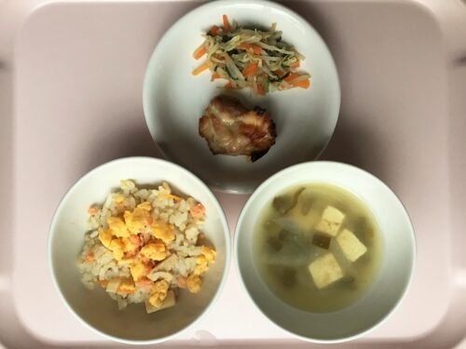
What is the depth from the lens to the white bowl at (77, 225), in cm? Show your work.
Edges: (140, 157), (140, 342)
Real span parallel to the image plane: about 14.1 cm
Span in the image = 342 - 157 = 185 px
Focal length: about 420 px
Depth = focal length * real span / span in the image = 420 * 14.1 / 185 = 32.0 cm
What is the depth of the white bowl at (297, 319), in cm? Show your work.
Edges: (235, 251), (416, 251)
Real span parallel to the image plane: about 13.9 cm
Span in the image = 416 - 235 = 181 px
Depth = focal length * real span / span in the image = 420 * 13.9 / 181 = 32.3 cm
